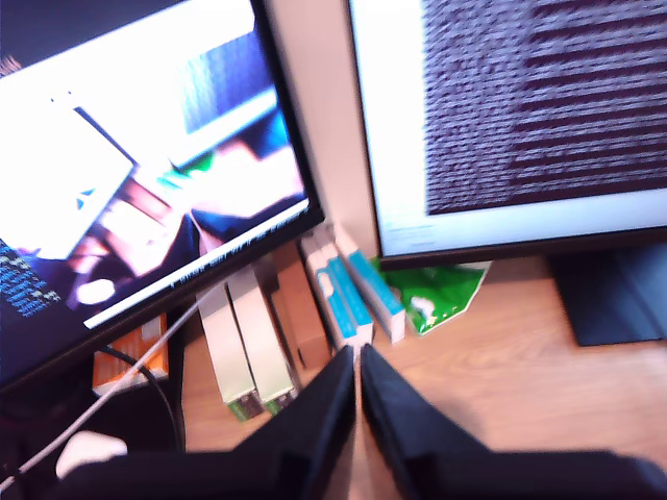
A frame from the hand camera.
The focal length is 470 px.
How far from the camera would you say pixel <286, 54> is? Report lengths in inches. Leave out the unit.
15.2
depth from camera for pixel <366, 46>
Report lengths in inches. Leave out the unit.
10.9
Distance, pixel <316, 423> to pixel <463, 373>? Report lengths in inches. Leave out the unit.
16.2
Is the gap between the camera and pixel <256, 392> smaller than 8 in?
No.
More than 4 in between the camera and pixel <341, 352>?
Yes.
